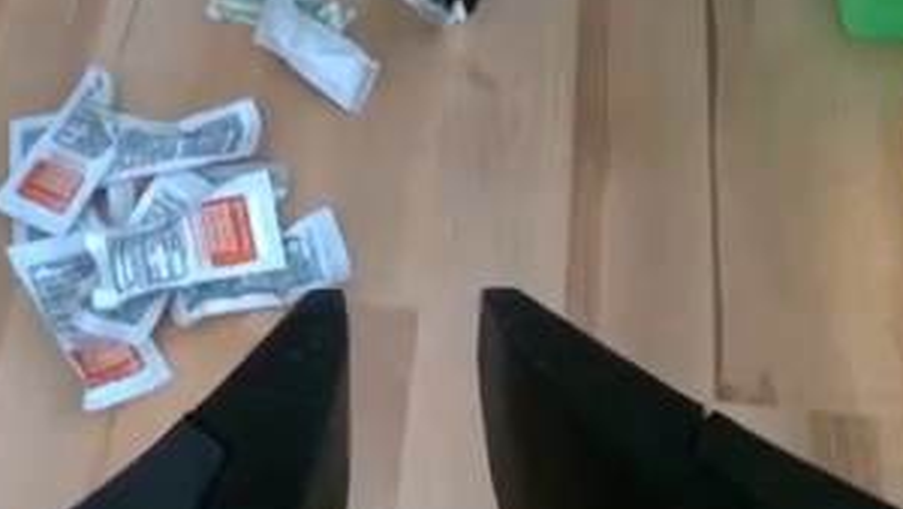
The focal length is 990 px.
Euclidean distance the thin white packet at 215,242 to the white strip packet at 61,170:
66 millimetres
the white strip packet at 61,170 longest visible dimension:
50 millimetres
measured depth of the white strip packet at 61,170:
339 millimetres
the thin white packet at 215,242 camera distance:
312 millimetres
